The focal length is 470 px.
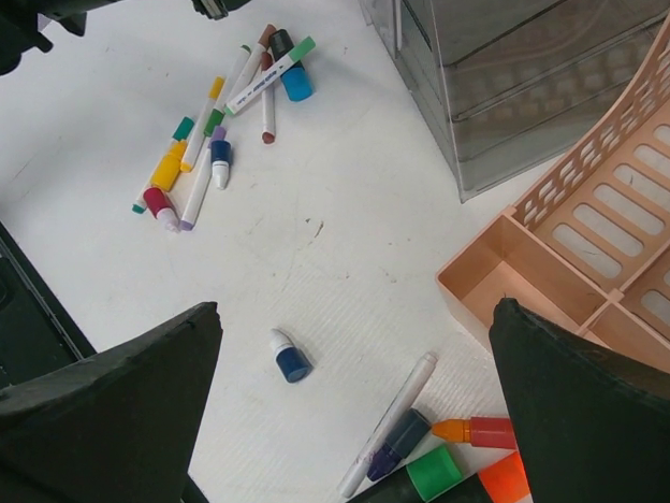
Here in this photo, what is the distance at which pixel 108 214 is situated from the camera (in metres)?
0.53

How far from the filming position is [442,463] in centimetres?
31.7

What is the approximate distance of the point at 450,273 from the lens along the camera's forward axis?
30.6 centimetres

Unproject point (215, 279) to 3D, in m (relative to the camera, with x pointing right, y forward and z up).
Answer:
(-0.115, 0.454, -0.028)

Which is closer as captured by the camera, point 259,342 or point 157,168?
point 259,342

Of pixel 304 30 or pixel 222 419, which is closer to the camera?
pixel 222 419

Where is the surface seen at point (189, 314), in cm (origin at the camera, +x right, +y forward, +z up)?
(-4.0, 13.0, -1.7)

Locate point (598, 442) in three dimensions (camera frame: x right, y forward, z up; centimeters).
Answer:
(4.8, 8.1, -3.5)

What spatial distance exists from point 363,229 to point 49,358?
0.35m

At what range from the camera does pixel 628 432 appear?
0.235 feet

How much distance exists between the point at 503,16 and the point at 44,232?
1.775ft

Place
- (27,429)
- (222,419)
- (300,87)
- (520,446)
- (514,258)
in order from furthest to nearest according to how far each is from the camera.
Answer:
(300,87) → (222,419) → (514,258) → (520,446) → (27,429)

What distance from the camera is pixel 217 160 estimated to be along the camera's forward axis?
48.7cm

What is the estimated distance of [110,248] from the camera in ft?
1.69

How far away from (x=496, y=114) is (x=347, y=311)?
19.6 cm

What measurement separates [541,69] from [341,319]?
0.24 meters

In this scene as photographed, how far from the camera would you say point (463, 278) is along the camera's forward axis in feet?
1.09

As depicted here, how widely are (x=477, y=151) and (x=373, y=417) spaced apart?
0.22 metres

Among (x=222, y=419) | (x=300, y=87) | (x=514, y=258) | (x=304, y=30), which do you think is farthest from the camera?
(x=304, y=30)

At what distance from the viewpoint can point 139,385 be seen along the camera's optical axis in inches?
3.78

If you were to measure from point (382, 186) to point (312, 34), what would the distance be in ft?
0.74

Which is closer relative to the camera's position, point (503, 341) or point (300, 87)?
point (503, 341)

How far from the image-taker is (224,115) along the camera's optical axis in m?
0.53
